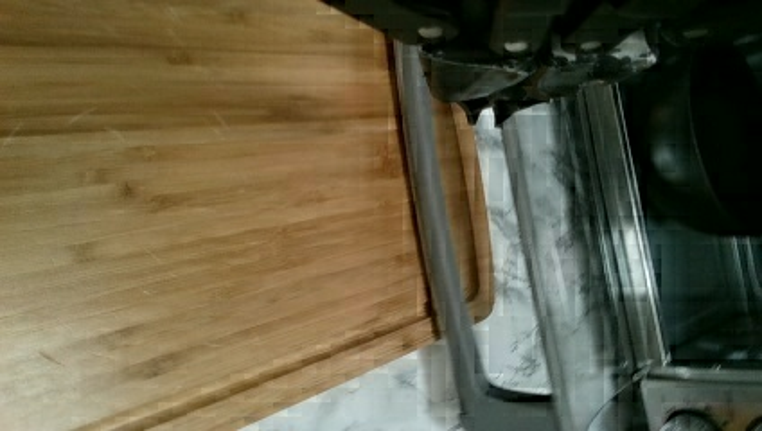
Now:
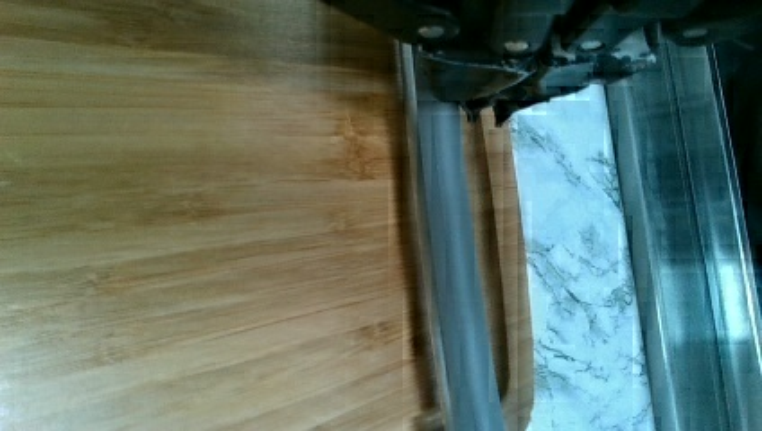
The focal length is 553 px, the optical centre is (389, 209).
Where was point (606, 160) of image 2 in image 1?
[551, 152]
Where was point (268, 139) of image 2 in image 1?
[345, 161]
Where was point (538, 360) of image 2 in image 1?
[499, 279]
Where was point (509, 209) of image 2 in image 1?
[477, 190]
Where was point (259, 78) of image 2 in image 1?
[339, 130]
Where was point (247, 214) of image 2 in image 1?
[337, 199]
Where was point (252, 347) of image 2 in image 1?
[344, 263]
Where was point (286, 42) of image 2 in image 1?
[350, 108]
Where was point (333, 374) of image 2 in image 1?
[382, 278]
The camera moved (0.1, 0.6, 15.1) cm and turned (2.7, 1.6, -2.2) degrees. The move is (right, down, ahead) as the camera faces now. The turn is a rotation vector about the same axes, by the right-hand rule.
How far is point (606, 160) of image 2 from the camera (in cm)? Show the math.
Match in image 1: (551, 152)
Lens distortion: small
Without the rotation = (551, 152) rotated by (-2.7, -1.6, 2.2) degrees = (535, 184)
Disparity in x = 535 − 606 = -71 px
Pixels from centre = 535 − 389 = 146 px
Depth = (focal length × move right − pixels from centre × move ahead) ÷ disparity = (553 × 0.1 − 146 × 15.1) ÷ (-71) = (55.3 − 2204.6) ÷ (-71) = -2149.3 ÷ (-71) = 30.3 cm
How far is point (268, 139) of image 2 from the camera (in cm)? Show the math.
Match in image 1: (345, 161)
Lens distortion: small
Without the rotation = (345, 161) rotated by (-2.7, -1.6, 2.2) degrees = (331, 185)
Disparity in x = 331 − 268 = 63 px
Pixels from centre = 331 − 389 = -58 px
Depth = (focal length × move right − pixels from centre × move ahead) ÷ disparity = (553 × 0.1 − (-58) × 15.1) ÷ 63 = (55.3 − (-875.8)) ÷ 63 = 931.1 ÷ 63 = 14.8 cm
